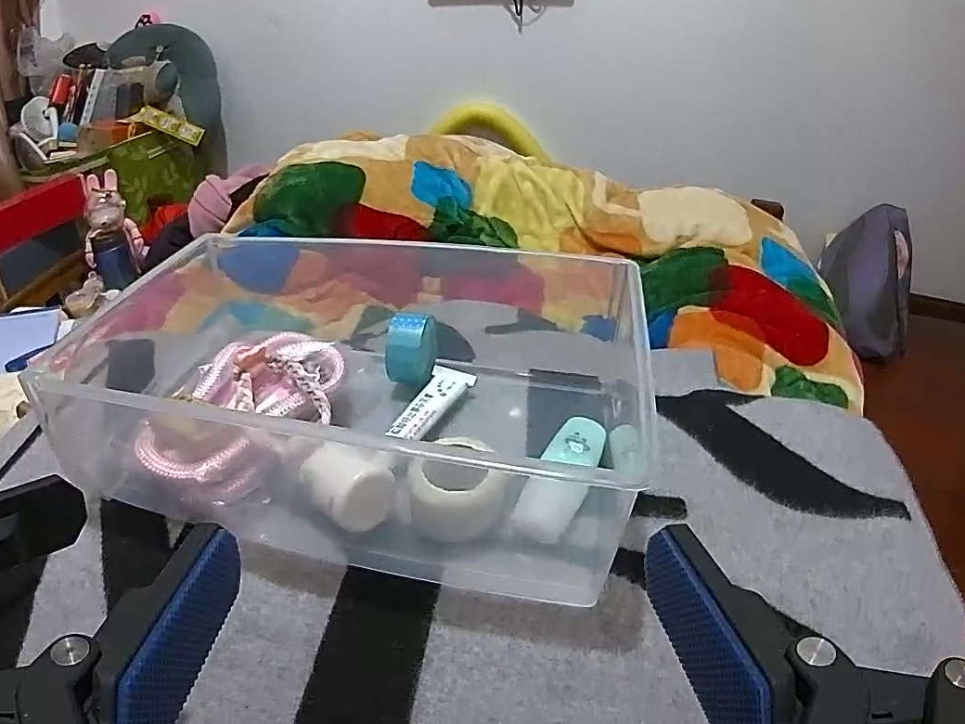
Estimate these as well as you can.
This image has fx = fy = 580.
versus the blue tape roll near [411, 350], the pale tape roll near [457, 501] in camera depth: closer
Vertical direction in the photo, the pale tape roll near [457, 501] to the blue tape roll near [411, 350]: up.
